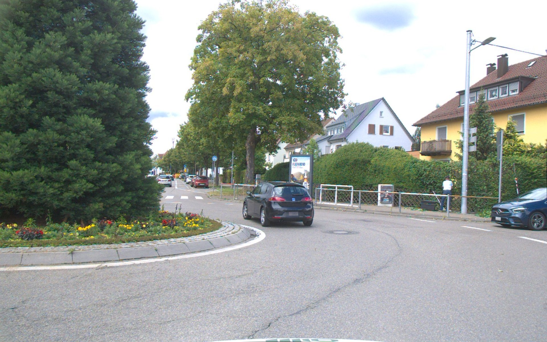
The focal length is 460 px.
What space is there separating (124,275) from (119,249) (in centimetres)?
146

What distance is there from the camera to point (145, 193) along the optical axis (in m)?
12.5

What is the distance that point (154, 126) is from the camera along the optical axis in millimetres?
13259

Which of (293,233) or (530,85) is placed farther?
(530,85)

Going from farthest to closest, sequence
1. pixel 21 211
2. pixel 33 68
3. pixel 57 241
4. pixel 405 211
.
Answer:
pixel 405 211
pixel 21 211
pixel 33 68
pixel 57 241

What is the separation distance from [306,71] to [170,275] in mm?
28308

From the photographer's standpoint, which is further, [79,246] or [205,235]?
[205,235]

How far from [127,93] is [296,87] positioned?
96.4 feet

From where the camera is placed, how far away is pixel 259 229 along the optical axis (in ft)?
47.7

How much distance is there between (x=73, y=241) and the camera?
9.06m

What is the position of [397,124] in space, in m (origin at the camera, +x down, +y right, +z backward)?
(-5.75, 16.68, -64.28)

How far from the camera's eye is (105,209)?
11142 millimetres

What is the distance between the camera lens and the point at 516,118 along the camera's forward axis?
33.5 m

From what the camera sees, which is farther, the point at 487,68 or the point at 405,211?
the point at 487,68

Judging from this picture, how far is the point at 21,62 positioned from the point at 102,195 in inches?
135

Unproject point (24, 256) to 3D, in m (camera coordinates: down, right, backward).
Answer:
(1.40, -4.25, -7.72)

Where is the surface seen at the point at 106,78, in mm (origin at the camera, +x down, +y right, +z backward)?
(-2245, -4488, -12037)

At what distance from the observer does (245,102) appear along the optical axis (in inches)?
1252

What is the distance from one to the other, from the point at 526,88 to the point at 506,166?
1516 centimetres

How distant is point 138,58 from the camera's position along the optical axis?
1323cm

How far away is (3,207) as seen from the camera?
10.8 m

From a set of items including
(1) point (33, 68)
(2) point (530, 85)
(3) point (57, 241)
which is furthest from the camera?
(2) point (530, 85)

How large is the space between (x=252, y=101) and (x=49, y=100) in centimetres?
2142
